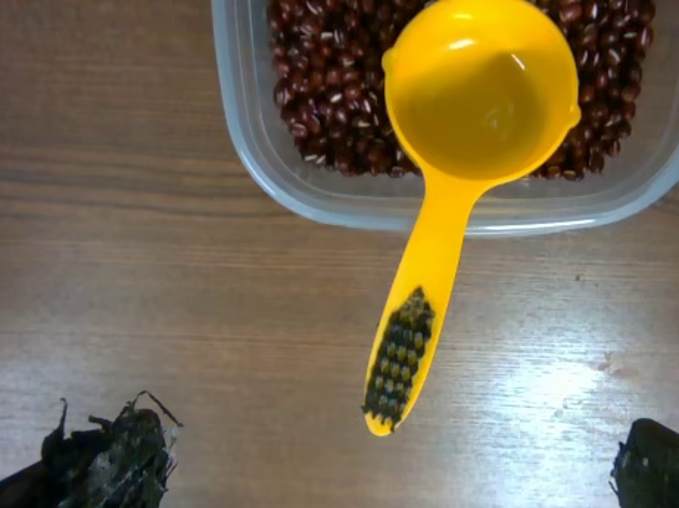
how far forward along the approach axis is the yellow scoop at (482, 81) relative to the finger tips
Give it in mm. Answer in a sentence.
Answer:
Depth-wise, along the approach, the yellow scoop at (482, 81) lies in front of the fingers by 102mm.
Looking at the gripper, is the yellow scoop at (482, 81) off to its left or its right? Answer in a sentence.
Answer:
Horizontally, the yellow scoop at (482, 81) is offset from the gripper to the right.
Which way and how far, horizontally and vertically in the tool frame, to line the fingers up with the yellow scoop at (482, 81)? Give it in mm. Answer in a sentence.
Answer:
To line the gripper up with the yellow scoop at (482, 81) in its own frame, it should move 28mm to the right and 60mm up.
